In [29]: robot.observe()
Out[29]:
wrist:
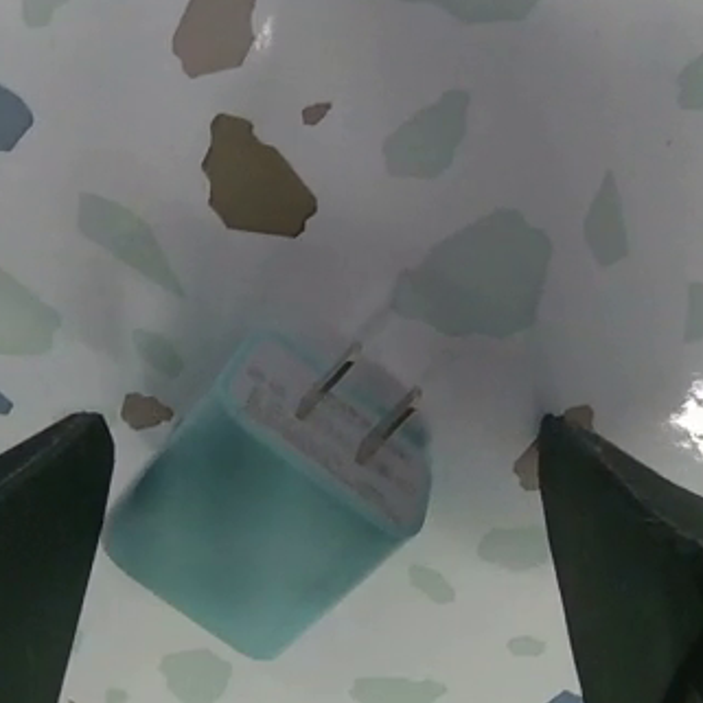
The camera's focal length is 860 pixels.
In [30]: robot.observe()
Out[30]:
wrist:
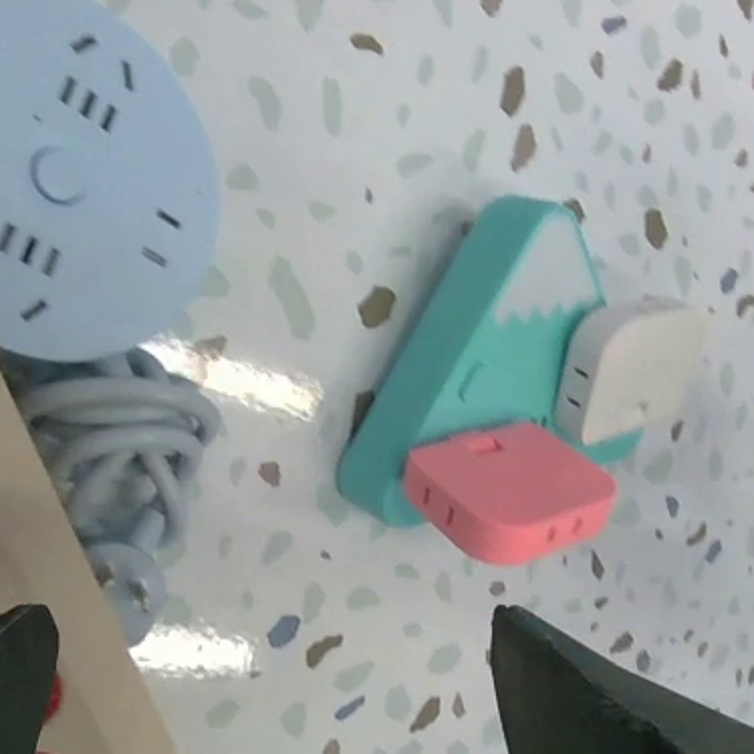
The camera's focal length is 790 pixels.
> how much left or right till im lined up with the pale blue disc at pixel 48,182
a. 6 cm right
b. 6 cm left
b
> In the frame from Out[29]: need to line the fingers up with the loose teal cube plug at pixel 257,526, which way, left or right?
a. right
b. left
b
